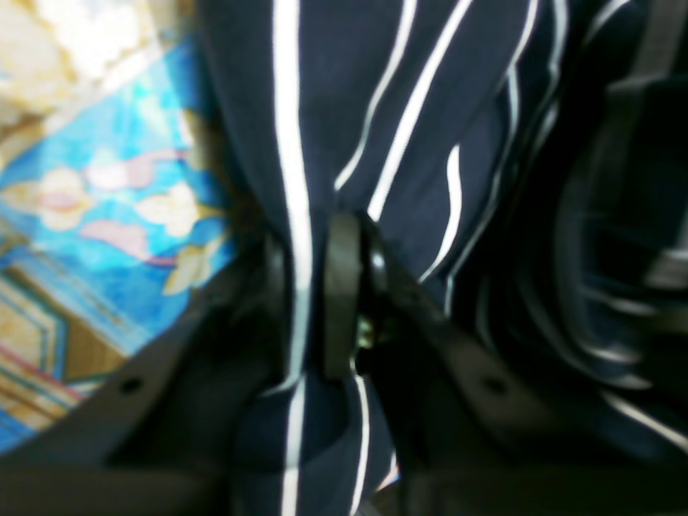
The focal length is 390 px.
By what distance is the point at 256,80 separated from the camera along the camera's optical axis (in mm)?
85

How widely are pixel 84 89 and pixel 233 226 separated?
0.047 meters

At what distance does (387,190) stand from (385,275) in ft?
0.145

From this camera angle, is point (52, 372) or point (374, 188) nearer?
point (52, 372)

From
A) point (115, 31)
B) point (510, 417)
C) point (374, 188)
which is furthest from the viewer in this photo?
point (374, 188)

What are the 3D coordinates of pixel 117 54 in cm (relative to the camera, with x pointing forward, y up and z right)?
(8.2, 4.4, -4.9)

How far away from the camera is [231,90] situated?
0.282ft

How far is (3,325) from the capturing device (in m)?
0.083

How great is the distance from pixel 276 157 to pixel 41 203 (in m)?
0.052

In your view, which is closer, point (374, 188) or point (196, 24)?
point (196, 24)

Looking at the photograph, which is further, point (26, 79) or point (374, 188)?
point (374, 188)

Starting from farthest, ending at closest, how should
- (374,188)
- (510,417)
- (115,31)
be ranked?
(374,188), (115,31), (510,417)

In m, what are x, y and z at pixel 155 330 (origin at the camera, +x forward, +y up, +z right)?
(0.106, -0.020, -0.053)

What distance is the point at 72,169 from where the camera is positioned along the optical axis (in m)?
0.083

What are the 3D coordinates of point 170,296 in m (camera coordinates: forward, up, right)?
(0.105, -0.011, -0.048)

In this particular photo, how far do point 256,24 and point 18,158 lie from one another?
0.057 m

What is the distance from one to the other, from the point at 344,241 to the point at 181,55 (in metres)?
0.058

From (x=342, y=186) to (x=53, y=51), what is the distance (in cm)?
7.3

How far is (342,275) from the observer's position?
9.5 cm

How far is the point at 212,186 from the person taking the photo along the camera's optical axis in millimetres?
104

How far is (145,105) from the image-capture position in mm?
88

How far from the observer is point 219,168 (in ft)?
0.340

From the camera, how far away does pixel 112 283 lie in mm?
95
